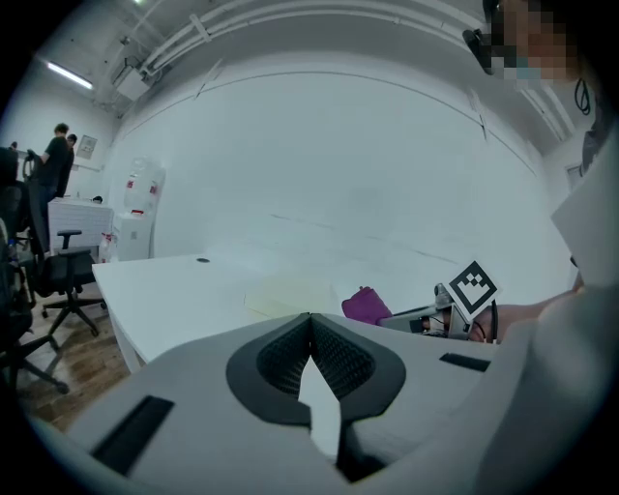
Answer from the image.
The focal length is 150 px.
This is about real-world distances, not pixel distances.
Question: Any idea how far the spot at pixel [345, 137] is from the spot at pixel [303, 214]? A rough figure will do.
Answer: 48 cm

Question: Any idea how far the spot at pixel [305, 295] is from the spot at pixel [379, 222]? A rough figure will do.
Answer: 47 cm

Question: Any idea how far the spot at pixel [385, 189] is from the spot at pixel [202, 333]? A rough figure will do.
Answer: 85 cm

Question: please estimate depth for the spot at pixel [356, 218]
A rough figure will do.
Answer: 66 cm

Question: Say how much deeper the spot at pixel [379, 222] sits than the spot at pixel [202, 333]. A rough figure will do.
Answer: 40 cm

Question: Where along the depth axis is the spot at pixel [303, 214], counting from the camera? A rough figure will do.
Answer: 70 cm

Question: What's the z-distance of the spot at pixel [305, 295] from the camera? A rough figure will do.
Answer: 48 cm

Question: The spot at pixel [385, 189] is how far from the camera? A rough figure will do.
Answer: 64 cm

